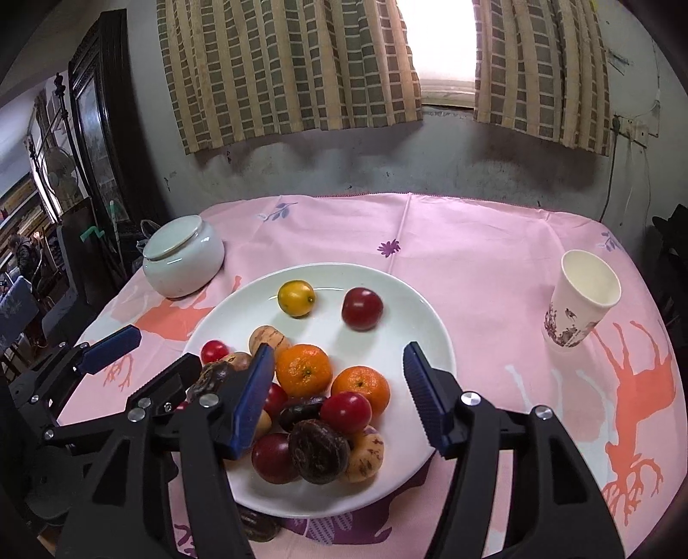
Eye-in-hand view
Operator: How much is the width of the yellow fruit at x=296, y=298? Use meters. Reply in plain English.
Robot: The physical width of the yellow fruit at x=296, y=298 comes out to 0.039 m.
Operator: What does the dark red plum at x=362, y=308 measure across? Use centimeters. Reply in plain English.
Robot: Edge to edge, the dark red plum at x=362, y=308 spans 3.8 cm.
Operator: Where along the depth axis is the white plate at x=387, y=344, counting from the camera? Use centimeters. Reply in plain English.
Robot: From the lens, the white plate at x=387, y=344 is about 24.0 cm away.
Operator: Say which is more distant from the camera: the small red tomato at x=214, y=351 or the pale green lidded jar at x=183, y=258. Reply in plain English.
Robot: Between the pale green lidded jar at x=183, y=258 and the small red tomato at x=214, y=351, the one that lies farther from the camera is the pale green lidded jar.
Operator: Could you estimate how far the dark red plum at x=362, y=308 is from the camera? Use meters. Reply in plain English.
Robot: The distance from the camera to the dark red plum at x=362, y=308 is 0.240 m.
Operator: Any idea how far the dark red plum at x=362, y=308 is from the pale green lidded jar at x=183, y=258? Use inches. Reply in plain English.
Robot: The distance separating the dark red plum at x=362, y=308 and the pale green lidded jar at x=183, y=258 is roughly 9.9 in.
